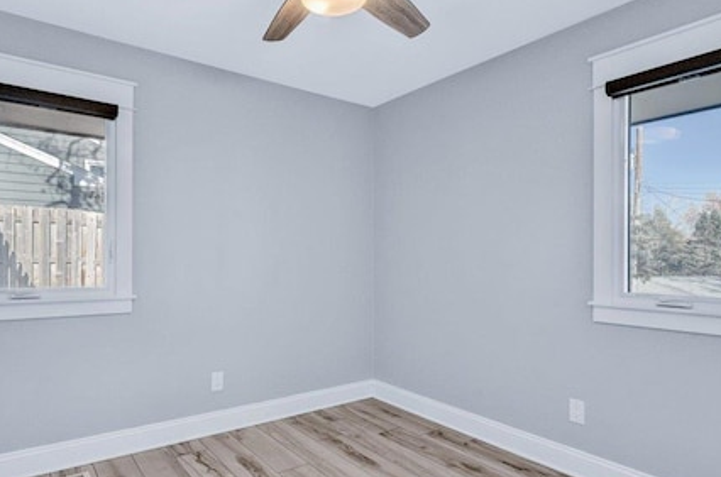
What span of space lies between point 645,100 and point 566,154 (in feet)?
1.46

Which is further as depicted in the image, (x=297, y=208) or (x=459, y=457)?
(x=297, y=208)

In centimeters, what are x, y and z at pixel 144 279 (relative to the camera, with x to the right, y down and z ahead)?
(-137, 26, 288)

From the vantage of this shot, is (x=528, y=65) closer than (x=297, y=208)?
Yes

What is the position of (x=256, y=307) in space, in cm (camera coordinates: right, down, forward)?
(-77, 51, 338)

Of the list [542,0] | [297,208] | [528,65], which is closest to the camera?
[542,0]

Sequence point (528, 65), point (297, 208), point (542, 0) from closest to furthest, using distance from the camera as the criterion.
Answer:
1. point (542, 0)
2. point (528, 65)
3. point (297, 208)

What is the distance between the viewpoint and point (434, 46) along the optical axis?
2.96 m

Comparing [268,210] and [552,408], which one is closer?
[552,408]

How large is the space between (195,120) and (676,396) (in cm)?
316

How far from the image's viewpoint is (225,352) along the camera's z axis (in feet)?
10.5

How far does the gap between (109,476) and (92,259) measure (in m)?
1.24

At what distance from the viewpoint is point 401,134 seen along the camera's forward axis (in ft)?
12.6

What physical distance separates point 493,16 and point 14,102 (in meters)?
2.63

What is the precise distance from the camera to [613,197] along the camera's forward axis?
2563 mm

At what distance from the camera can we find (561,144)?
9.14 feet

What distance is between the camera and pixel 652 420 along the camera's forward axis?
2.36 meters

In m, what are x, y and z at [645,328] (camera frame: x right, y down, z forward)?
(1.43, 0.46, 2.42)

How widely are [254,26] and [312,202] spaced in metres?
1.41

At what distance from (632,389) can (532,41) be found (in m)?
2.05

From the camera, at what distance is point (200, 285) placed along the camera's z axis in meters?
3.12

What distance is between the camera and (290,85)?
11.7 ft

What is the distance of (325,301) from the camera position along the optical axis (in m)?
3.78
